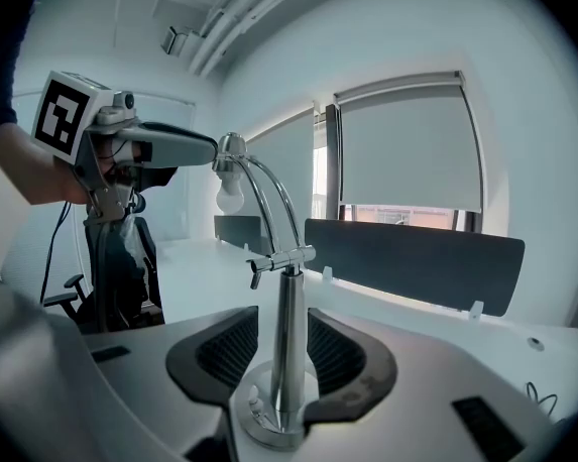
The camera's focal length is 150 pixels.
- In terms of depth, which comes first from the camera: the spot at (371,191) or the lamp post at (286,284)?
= lamp post at (286,284)
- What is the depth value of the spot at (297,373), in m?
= 0.126
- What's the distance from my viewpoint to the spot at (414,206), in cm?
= 60.0
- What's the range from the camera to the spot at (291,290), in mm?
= 122
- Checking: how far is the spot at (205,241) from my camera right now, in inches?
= 54.4
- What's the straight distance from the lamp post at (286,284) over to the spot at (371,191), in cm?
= 78.2
